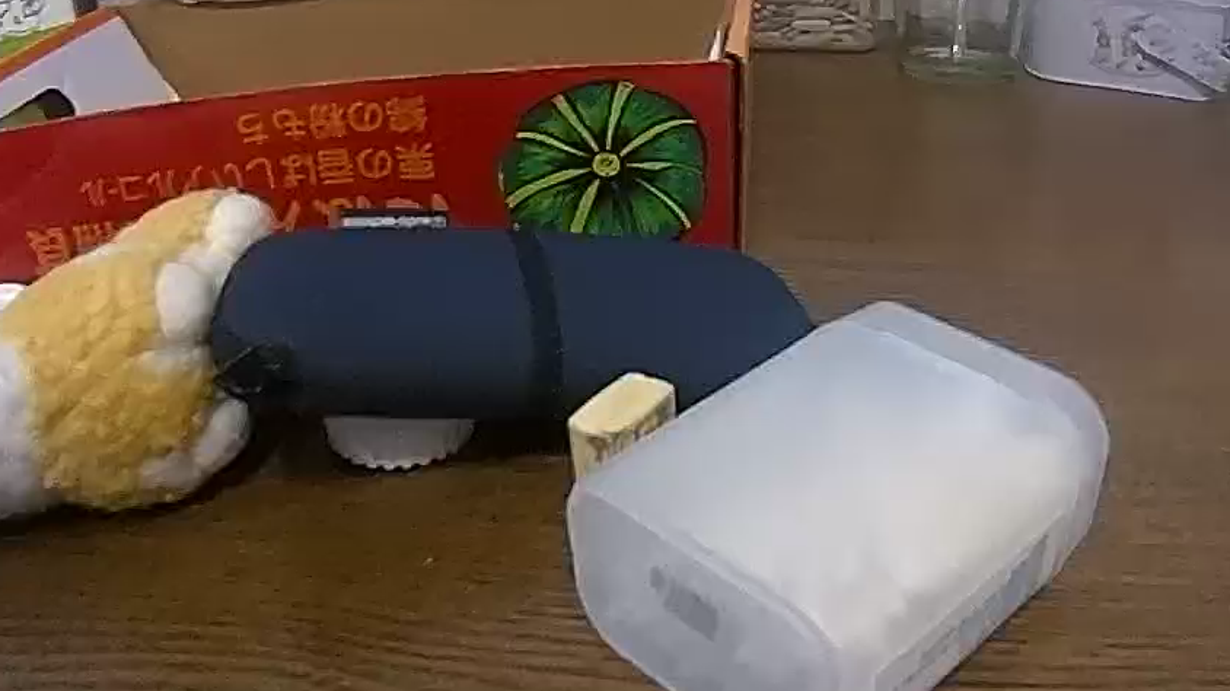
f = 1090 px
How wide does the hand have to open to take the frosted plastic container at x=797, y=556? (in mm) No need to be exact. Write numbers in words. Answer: Ninety-four millimetres.
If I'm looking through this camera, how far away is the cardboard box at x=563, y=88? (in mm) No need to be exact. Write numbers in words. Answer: Two hundred eighty-six millimetres.
